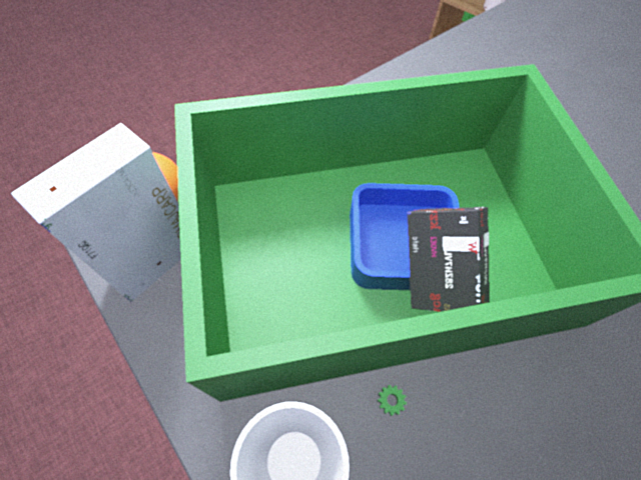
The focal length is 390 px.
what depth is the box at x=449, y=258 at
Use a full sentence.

The distance between the camera and the box at x=449, y=258 comes out to 35.3 centimetres.

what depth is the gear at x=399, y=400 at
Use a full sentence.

The distance between the camera and the gear at x=399, y=400 comes out to 36.7 centimetres.

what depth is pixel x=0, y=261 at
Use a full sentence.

The distance between the camera and pixel x=0, y=261 comes out to 123.3 centimetres.

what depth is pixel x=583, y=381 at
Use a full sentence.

The distance between the camera and pixel x=583, y=381 comes out to 38.8 centimetres.

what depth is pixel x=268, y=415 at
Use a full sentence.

The distance between the camera and pixel x=268, y=415 comes out to 26.9 centimetres.

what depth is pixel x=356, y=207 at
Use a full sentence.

The distance between the camera and pixel x=356, y=207 comes out to 42.8 centimetres.

